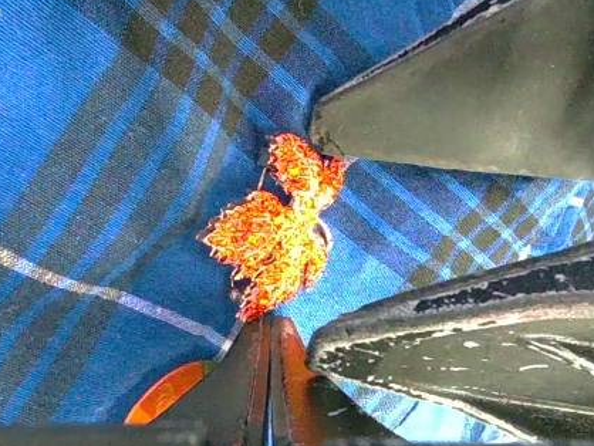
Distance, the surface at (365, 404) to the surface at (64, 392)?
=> 8.9 centimeters
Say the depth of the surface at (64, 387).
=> 11.3 centimeters
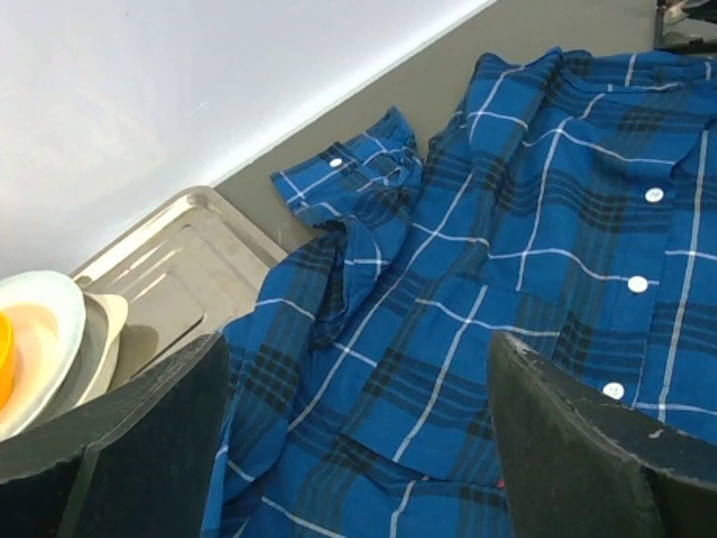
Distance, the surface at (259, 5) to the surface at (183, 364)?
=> 57.2 centimeters
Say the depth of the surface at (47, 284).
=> 55.8 centimeters
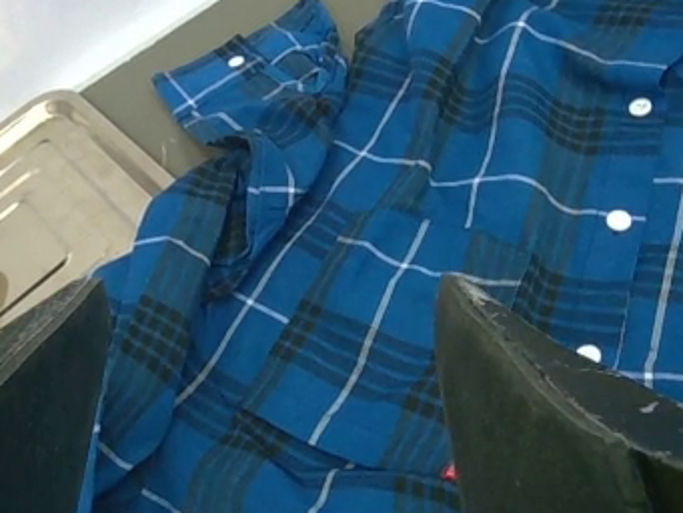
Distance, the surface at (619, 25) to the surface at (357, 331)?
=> 27.1 centimeters
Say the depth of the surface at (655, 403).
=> 9.3 centimeters
